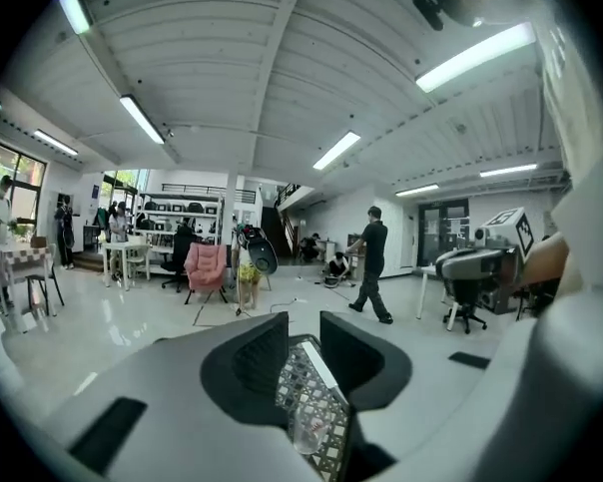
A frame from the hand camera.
Length of the straight line joining the spot at (173, 299) and the spot seen at (307, 375)?
Roughly 8.0ft
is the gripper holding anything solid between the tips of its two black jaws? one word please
no
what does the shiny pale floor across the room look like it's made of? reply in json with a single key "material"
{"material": "polished concrete or a smooth coating"}
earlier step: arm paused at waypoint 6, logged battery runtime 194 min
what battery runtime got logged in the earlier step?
194 min
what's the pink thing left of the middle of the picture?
a pink armchair
